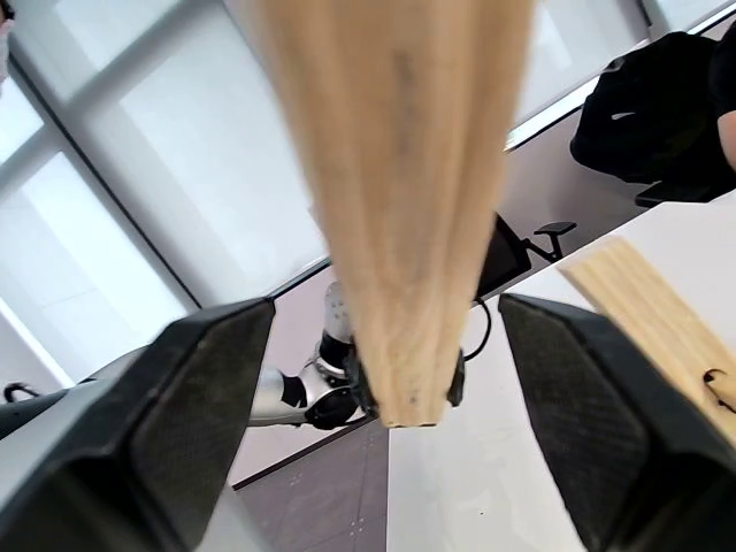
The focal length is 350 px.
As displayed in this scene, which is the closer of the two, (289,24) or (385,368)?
(289,24)

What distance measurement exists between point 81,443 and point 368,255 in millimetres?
64

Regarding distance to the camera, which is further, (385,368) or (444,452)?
(444,452)

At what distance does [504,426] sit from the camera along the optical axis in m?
0.439

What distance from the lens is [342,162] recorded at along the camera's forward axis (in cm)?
6.7

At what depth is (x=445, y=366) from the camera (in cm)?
14.4

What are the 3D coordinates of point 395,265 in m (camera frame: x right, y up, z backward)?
(0.006, 0.007, -0.091)

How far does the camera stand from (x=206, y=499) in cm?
6.8

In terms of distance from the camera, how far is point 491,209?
79mm

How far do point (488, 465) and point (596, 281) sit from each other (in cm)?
28.3

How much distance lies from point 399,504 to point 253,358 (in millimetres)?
415

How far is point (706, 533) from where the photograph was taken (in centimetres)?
4.4

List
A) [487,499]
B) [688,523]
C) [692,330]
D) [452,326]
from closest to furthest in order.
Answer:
[688,523] → [452,326] → [692,330] → [487,499]

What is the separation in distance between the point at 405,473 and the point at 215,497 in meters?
0.439

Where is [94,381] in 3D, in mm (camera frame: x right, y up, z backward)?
(-190, -61, -238)

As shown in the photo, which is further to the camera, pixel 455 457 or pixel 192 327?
pixel 455 457

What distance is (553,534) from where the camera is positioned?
29.8 cm

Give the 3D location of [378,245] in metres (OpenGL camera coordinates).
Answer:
(0.001, 0.012, -0.085)

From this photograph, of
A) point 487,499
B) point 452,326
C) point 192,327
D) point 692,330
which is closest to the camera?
point 192,327

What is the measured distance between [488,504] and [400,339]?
1.072ft

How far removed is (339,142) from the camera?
0.064m

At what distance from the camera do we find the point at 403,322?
11.4 centimetres
